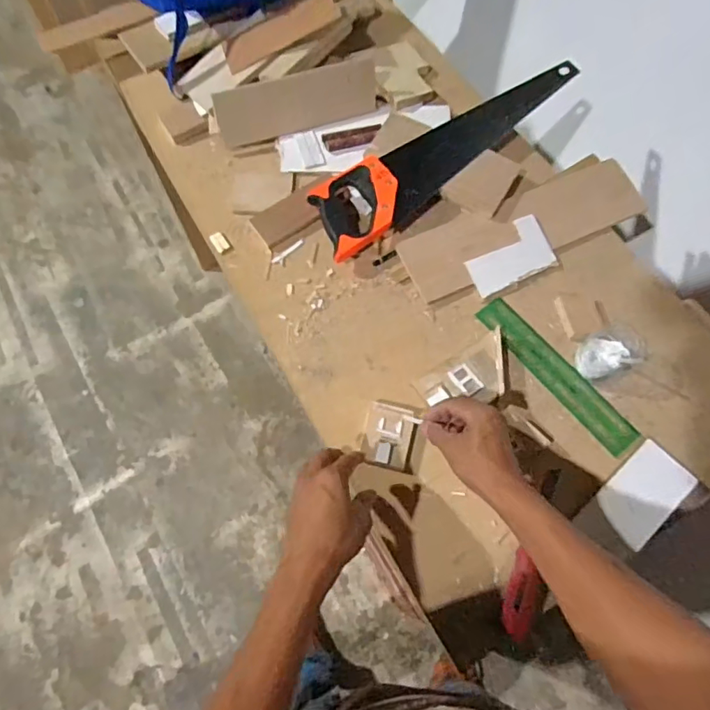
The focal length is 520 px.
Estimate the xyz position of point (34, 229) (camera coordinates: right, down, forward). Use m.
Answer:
(-1.110, -0.434, 1.808)

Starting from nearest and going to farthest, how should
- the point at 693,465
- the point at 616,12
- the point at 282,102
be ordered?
the point at 693,465
the point at 282,102
the point at 616,12

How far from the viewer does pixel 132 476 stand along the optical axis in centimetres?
148.6

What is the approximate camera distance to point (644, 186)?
3.722 ft

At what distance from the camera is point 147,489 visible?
1482 millimetres

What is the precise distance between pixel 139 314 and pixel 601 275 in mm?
1411

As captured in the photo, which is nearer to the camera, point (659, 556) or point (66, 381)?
point (659, 556)

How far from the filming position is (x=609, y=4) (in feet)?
3.75

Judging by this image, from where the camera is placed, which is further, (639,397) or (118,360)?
(118,360)

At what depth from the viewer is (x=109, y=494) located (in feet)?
4.81

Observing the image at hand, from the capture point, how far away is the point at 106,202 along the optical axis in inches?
73.85

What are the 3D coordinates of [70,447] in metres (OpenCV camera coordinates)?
(-0.837, 0.272, 1.534)

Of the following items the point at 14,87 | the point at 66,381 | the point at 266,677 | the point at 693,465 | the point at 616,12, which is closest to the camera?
the point at 266,677

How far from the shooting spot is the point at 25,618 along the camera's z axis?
134.6 cm

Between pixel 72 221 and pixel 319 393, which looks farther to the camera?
pixel 72 221

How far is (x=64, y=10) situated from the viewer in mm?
904

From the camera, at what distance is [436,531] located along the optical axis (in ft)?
2.09

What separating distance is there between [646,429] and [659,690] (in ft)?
1.34

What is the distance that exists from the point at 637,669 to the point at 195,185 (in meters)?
0.83

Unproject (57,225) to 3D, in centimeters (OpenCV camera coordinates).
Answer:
(-104.1, -45.3, 182.7)

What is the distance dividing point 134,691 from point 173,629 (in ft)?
0.51

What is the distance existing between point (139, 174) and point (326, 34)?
1259mm

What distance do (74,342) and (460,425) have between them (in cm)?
149.0
